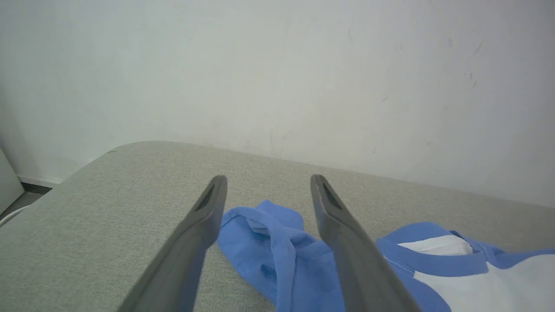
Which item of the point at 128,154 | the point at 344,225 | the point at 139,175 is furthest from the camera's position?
the point at 128,154

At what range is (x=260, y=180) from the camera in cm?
33.0

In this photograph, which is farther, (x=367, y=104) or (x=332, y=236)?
(x=367, y=104)

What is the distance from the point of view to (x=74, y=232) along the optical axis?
0.702ft

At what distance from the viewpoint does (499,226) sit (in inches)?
12.49

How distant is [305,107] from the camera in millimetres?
507

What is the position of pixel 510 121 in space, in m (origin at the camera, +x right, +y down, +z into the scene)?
(0.563, -0.073, 0.484)

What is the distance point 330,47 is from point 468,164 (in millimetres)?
483

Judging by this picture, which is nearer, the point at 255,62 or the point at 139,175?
the point at 139,175

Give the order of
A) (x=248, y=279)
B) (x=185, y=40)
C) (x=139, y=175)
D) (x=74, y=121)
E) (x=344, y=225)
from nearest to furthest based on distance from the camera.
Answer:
(x=344, y=225) < (x=248, y=279) < (x=139, y=175) < (x=185, y=40) < (x=74, y=121)

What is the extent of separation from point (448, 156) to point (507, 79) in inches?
8.28

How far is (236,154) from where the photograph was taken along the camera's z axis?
41.2 centimetres

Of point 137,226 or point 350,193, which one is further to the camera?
point 350,193

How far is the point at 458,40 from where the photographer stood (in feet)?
1.354

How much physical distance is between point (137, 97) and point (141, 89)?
2.7 centimetres

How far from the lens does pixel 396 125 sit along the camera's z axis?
0.512 m

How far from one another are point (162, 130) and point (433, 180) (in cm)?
74.7

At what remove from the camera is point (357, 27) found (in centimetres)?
41.7

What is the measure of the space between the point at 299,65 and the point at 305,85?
44mm

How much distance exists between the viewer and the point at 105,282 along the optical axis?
6.87 inches

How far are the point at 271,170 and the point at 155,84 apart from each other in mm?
361

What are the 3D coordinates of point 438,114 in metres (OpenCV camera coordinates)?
(0.381, -0.086, 0.491)

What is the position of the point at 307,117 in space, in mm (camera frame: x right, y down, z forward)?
(77, -82, 518)
